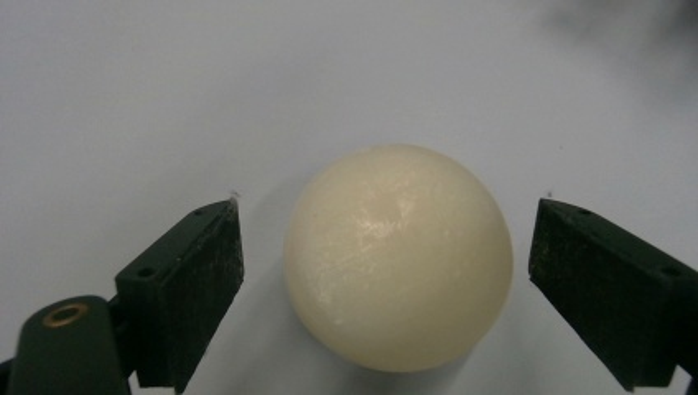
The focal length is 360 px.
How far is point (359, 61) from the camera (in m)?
0.17
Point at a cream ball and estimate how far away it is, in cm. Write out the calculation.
Position in the image: (399, 242)
Opposite edges: (285, 258), (511, 258)
Size in the image = 511 - 285 = 226 px
Physical size ≈ 6.5 cm
Depth = focal length * physical size / size in the image = 360 * 6.5 / 226 = 10.4 cm
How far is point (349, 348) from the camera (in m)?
0.10
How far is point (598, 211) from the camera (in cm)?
14.5
